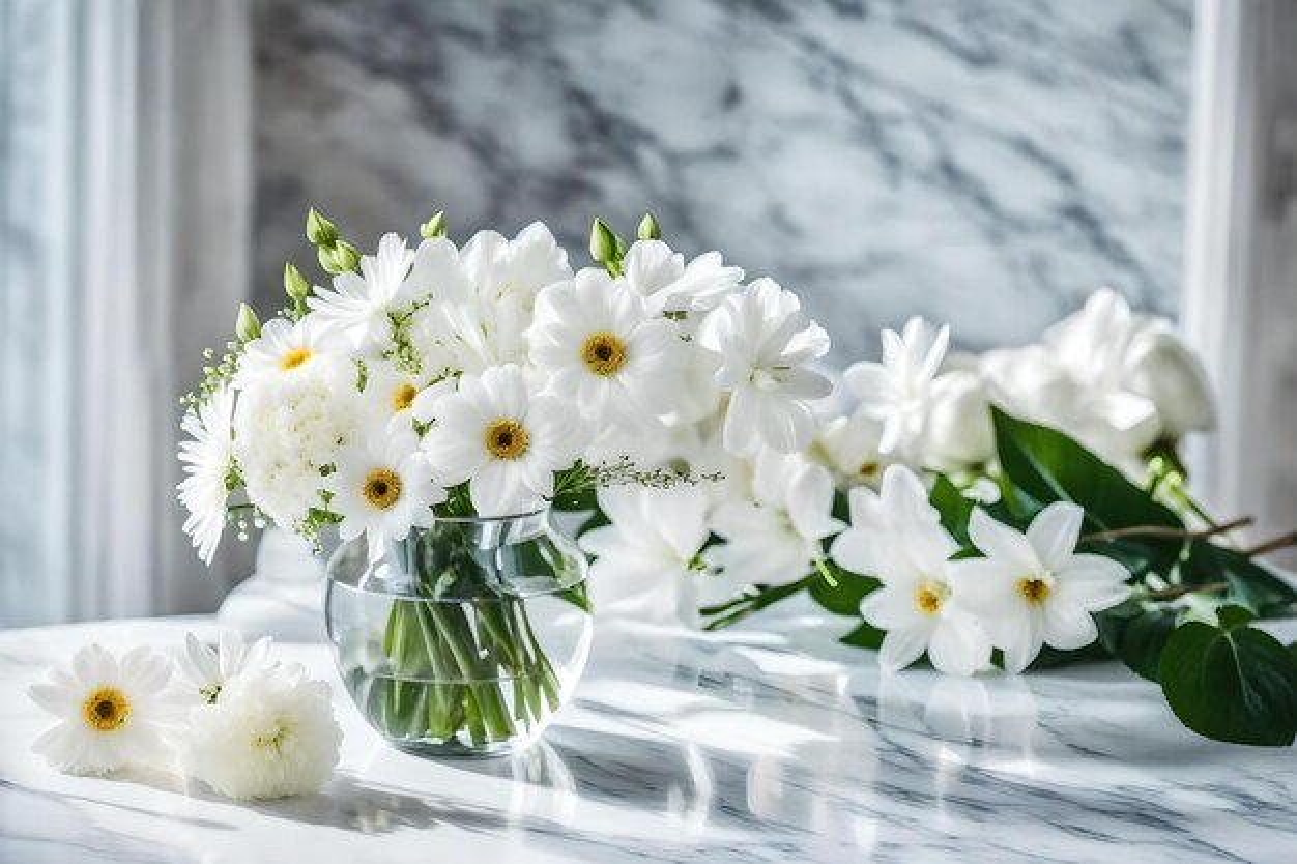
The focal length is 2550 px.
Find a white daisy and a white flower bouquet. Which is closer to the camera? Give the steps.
White daisy: pixel (910, 577), depth ≈ 126.4 cm
White flower bouquet: pixel (479, 436), depth ≈ 108.7 cm
Compare the depths: 108.7 < 126.4
Closer: white flower bouquet
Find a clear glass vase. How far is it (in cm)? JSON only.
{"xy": [460, 632], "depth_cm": 112.6}
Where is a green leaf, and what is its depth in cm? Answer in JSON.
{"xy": [1082, 483], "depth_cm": 136.0}
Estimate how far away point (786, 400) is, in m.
1.143
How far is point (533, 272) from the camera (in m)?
1.139
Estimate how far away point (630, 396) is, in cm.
110.5
